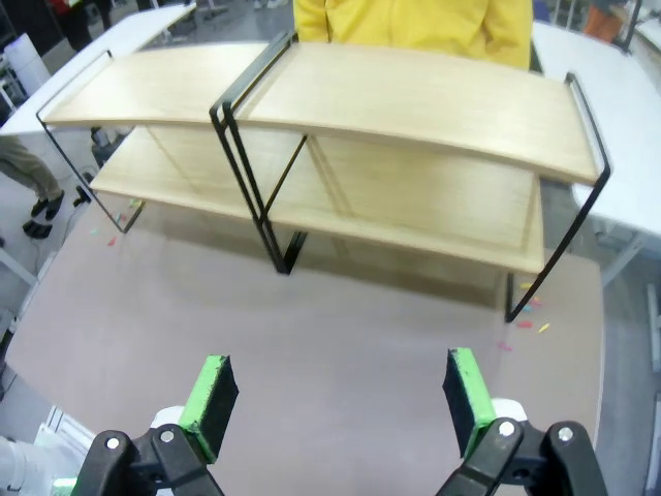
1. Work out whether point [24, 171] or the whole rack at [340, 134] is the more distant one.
That's point [24, 171].
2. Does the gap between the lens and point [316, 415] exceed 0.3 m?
Yep.
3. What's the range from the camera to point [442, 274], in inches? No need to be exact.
Point [442, 274] sits about 25 in away.
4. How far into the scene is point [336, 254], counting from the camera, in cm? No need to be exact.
Depth: 68 cm.
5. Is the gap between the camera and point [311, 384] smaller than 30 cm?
Nope.
